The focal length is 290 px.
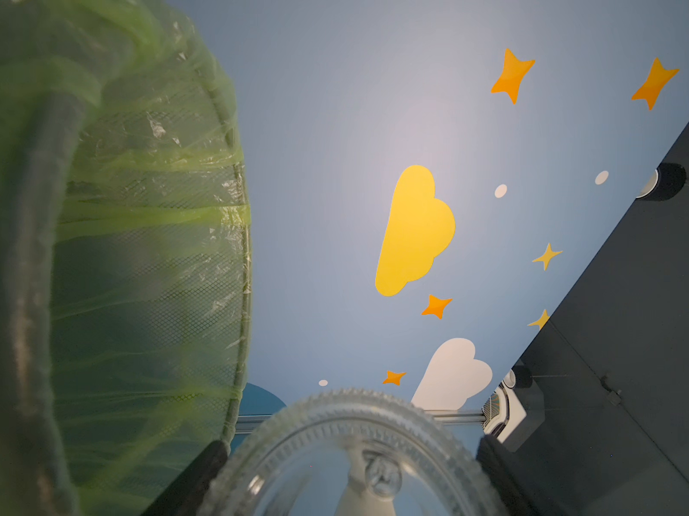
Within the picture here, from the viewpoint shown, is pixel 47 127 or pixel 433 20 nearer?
pixel 47 127

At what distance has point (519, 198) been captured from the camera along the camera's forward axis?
50.7cm

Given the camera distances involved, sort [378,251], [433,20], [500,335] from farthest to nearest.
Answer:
[500,335] → [378,251] → [433,20]

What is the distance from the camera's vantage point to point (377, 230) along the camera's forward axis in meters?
0.516

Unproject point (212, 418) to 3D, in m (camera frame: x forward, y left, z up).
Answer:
(0.243, 0.114, -0.130)

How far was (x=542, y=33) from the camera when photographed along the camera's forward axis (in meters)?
0.392

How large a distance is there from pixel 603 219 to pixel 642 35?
26.7cm

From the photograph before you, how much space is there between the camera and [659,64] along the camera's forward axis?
42.1cm

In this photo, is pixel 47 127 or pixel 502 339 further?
pixel 502 339

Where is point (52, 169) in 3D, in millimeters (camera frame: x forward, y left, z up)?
(72, 70, 20)

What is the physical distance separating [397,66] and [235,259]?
31.5 centimetres

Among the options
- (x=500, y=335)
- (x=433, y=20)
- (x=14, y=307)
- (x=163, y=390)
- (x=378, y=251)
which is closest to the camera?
(x=14, y=307)

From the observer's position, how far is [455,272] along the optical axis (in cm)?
58.0

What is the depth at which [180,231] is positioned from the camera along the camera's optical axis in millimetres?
259

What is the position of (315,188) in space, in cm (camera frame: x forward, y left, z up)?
(46.9, 4.7, 10.0)

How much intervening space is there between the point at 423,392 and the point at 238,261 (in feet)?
2.329

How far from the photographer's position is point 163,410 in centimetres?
23.5

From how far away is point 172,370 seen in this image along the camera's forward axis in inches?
9.87

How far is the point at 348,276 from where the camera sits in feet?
1.847

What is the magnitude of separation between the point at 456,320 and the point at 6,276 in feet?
2.259

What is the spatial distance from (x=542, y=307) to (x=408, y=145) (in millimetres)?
488

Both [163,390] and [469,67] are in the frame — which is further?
[469,67]

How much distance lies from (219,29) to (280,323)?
18.13 inches
